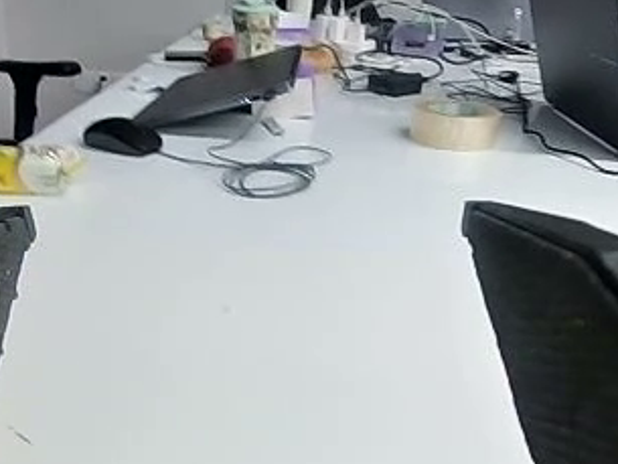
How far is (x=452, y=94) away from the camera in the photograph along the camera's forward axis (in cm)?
106.9

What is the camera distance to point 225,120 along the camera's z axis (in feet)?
2.822

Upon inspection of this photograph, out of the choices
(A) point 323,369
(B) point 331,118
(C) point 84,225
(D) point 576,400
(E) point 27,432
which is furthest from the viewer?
(B) point 331,118

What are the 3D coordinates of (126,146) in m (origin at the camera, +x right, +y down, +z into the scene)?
(-0.215, -0.100, 0.700)

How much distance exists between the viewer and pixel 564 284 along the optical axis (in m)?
0.076

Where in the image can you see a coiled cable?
[266, 175]

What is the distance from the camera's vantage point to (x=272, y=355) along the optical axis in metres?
0.395

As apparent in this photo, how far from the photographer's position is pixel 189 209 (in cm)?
58.2

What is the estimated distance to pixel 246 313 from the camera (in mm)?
433

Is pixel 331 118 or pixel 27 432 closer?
pixel 27 432

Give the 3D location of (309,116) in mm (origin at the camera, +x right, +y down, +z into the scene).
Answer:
(0, -171, 903)

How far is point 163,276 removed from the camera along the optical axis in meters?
0.467

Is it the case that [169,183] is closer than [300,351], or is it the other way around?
[300,351]

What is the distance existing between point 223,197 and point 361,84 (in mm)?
588

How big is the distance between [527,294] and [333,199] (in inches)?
21.71

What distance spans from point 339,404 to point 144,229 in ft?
0.830

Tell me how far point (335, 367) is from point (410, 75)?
808 mm

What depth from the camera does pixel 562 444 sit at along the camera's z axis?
7.8 centimetres
